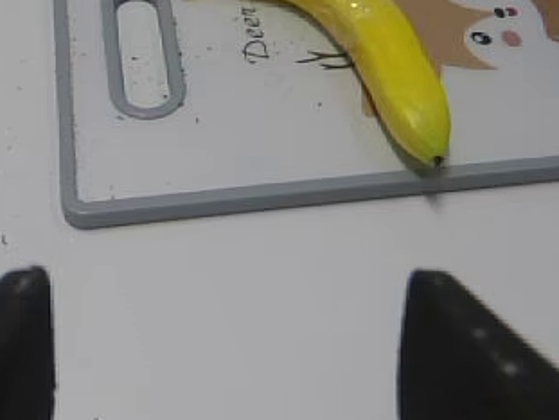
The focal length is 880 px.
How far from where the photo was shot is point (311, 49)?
476 millimetres

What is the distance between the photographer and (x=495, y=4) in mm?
512

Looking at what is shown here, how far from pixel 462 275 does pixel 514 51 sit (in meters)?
0.149

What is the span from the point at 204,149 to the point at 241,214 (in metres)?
0.038

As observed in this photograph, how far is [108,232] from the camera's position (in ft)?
1.323

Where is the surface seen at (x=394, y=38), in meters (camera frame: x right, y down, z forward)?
(0.058, -0.086, 0.441)

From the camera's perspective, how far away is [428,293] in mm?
113

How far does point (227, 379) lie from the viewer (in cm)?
36.9

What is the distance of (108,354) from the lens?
36.9 cm

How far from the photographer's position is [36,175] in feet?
1.365

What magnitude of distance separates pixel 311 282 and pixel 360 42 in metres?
0.130

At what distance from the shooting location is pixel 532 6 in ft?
1.686

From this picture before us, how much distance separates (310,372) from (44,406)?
0.265 metres

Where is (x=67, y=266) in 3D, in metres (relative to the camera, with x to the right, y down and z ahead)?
(-0.093, 0.025, 0.390)

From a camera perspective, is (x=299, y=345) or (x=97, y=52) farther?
(x=97, y=52)

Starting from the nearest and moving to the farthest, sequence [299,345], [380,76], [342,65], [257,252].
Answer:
1. [299,345]
2. [257,252]
3. [380,76]
4. [342,65]

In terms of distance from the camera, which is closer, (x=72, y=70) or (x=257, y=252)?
(x=257, y=252)

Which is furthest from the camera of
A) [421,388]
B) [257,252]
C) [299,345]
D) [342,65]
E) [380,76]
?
[342,65]

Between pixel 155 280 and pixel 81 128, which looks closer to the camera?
pixel 155 280

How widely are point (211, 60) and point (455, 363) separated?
1.247 feet

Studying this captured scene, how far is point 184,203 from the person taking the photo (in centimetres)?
40.6

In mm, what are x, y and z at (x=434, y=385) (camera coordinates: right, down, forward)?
(18, 20, 109)

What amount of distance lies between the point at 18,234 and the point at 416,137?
18.7 cm
